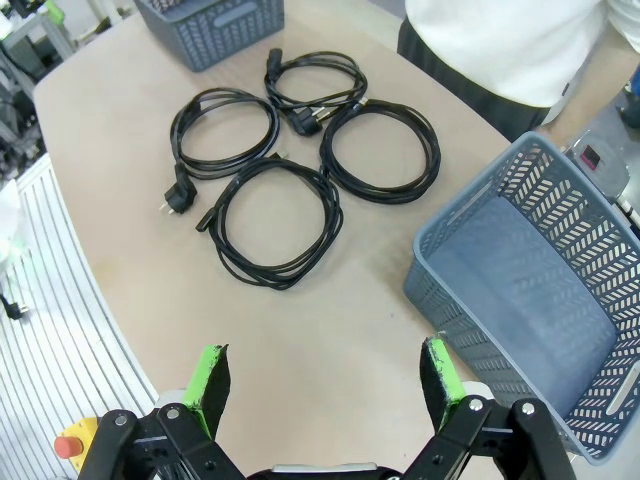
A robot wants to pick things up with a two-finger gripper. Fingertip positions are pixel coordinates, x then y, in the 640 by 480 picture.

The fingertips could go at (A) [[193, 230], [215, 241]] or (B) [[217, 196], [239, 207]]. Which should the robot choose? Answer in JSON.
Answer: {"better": "B", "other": "off_balance"}

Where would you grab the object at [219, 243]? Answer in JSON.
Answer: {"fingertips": [[232, 286], [257, 244]]}

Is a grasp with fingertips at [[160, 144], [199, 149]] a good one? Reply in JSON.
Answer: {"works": true}

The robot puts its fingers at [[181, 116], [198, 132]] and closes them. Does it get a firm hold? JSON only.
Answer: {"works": true}

